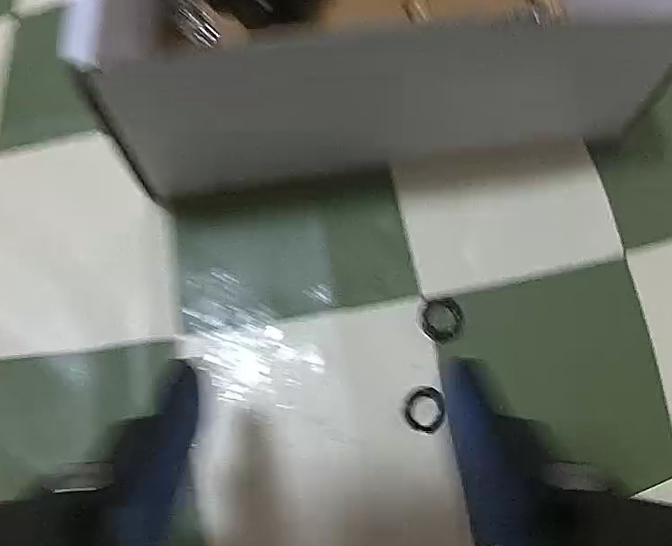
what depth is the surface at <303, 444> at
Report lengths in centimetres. 15.7 cm.
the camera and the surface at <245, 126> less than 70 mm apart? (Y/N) N.
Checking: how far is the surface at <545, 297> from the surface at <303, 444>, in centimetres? 8.9 cm.
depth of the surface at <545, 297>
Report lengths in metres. 0.172 m.
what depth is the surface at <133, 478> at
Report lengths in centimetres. 8.4 cm.
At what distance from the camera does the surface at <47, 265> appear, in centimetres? 17.1 cm.
